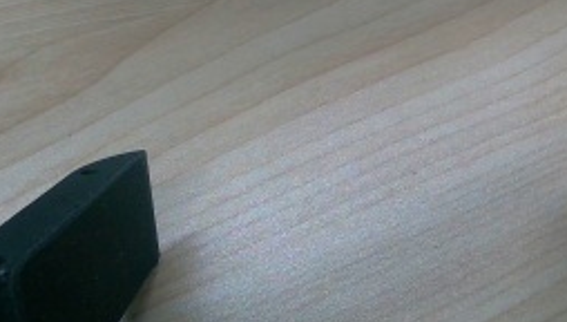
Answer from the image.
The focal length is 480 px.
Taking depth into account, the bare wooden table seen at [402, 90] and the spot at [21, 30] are 13.7 centimetres apart.
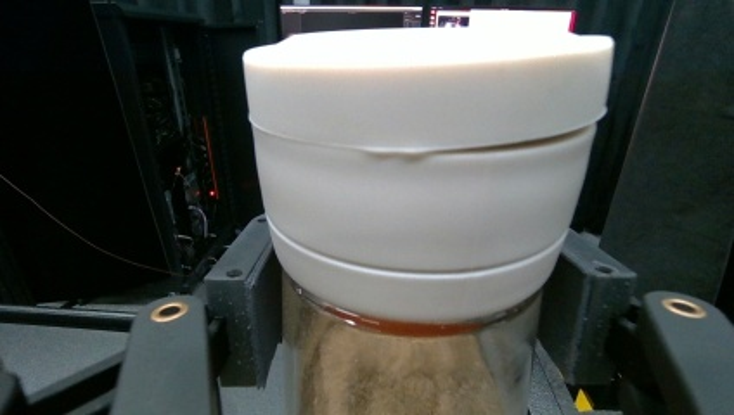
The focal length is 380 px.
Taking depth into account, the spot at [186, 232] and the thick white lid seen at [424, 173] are 190.3 centimetres apart.
